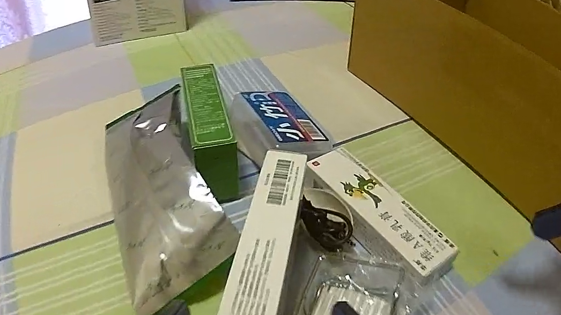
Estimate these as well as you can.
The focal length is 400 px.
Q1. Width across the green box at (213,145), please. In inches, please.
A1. approximately 1.3 inches

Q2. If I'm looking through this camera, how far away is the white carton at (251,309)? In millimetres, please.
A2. approximately 169 millimetres

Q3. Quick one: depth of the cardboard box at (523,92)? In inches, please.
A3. approximately 9.8 inches

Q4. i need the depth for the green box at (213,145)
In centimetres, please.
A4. approximately 26.7 centimetres

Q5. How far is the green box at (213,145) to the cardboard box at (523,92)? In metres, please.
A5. approximately 0.239 metres

